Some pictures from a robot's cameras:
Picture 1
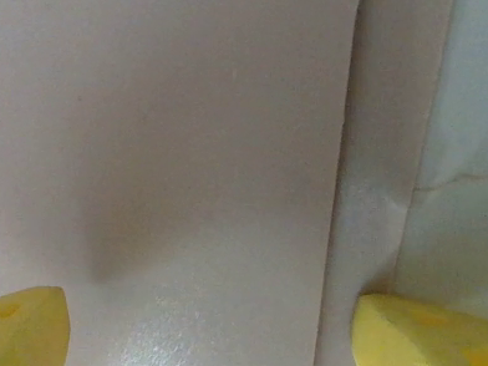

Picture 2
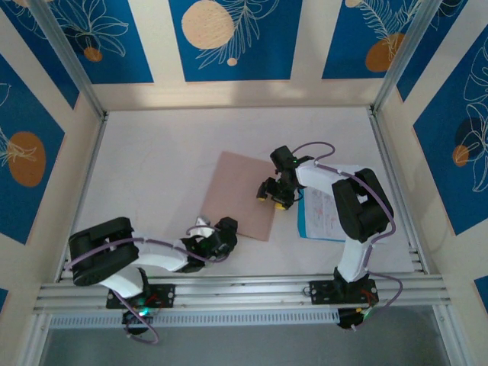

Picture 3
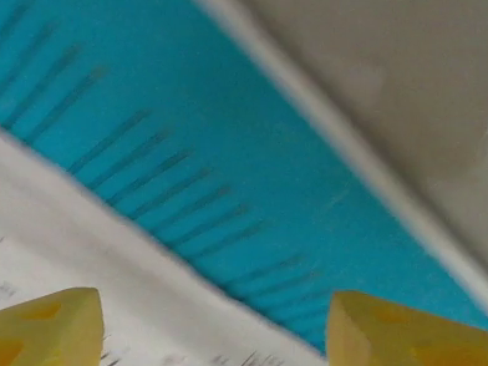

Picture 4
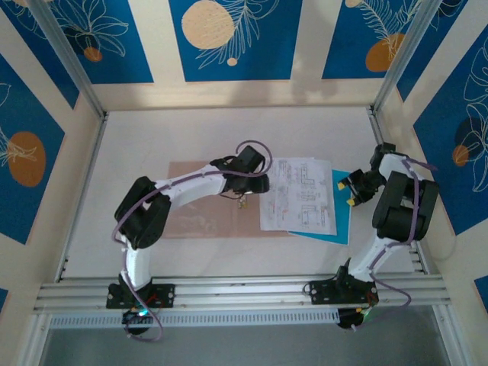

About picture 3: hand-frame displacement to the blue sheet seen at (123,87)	19 millimeters left, 36 millimeters up and 24 millimeters forward.
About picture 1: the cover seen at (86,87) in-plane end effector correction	23 millimeters left and 41 millimeters up.
